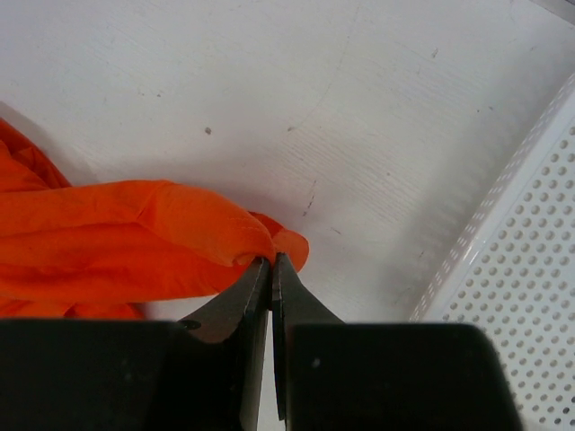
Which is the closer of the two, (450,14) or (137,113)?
(450,14)

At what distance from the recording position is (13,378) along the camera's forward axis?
0.031 m

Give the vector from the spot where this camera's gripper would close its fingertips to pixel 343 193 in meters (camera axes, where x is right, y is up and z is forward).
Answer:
(0.055, 0.040, 0.155)

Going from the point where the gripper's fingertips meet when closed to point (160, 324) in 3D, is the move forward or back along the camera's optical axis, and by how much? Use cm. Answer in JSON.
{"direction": "back", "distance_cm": 11.5}

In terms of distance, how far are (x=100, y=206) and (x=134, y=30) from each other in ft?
0.532

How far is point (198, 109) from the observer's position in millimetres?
312

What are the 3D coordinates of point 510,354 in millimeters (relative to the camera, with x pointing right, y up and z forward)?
(192, -115, 299)

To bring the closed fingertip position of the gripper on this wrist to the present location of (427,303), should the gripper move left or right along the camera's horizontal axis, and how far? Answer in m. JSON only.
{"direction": "right", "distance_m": 0.104}

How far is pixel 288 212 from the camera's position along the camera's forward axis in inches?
12.30

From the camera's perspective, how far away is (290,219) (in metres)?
0.313

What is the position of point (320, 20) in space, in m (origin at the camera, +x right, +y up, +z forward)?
(0.027, 0.167, 0.290)

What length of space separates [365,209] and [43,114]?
31.4cm

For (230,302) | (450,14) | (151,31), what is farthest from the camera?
(151,31)

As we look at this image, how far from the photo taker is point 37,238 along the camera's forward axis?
0.943 ft

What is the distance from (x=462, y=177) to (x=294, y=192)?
141 mm

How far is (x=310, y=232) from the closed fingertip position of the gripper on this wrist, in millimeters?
165

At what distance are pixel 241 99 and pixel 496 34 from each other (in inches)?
8.33

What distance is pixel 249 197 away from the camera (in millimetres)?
315

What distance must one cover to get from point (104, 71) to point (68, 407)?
1.178 feet

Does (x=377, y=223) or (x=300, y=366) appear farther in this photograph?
(x=377, y=223)

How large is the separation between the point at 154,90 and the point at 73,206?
12.3 cm

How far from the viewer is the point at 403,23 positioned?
0.282 metres

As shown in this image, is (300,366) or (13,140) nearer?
(300,366)

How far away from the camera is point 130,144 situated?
1.062 ft

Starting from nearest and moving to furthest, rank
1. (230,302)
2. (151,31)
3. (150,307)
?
(230,302) → (151,31) → (150,307)

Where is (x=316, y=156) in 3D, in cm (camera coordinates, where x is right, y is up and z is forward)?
(2.5, 5.5, 30.4)

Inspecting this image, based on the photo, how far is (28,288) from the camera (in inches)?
11.55
